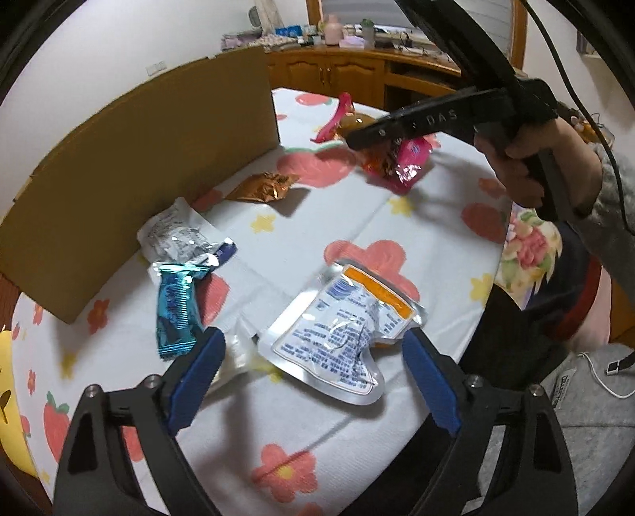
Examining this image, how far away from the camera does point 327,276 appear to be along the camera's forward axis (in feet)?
0.469

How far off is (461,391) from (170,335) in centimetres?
15.5

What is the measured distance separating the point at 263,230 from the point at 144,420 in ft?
0.507

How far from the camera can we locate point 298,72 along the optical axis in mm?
1234

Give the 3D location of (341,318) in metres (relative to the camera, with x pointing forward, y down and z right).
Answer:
(0.125, 0.029, 0.014)

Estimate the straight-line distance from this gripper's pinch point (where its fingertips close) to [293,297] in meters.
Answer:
0.027

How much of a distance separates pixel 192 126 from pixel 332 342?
196 mm

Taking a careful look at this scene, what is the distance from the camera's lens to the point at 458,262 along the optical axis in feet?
0.505

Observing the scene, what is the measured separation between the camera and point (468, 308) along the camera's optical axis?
0.441 ft

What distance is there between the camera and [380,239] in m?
0.171

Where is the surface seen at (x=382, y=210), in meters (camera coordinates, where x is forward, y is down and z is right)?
(0.187, -0.042, 0.054)

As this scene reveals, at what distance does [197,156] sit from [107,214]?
9.5 centimetres

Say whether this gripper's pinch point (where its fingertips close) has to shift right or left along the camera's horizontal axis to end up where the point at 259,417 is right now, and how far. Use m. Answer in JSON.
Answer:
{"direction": "left", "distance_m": 0.029}

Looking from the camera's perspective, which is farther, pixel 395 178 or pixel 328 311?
pixel 395 178

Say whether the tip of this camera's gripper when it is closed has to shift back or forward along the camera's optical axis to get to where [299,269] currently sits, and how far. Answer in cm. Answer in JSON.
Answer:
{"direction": "forward", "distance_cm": 3.1}

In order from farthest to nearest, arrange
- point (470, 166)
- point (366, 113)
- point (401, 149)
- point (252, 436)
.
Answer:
point (366, 113) > point (470, 166) > point (401, 149) > point (252, 436)

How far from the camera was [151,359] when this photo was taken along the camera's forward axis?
0.129 metres

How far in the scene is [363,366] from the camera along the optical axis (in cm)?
11.0

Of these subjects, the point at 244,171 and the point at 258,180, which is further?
the point at 244,171

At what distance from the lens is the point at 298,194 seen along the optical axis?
8.07 inches

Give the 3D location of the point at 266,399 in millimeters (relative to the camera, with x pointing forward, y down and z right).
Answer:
(115, 73, -27)

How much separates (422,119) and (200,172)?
18.9 centimetres

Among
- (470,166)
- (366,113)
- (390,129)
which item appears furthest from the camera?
(366,113)

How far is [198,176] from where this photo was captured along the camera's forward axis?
0.198m

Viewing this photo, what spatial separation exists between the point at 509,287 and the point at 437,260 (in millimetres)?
388

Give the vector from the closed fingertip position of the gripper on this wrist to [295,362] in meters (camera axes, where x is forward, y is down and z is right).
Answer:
(-0.018, 0.014, -0.010)
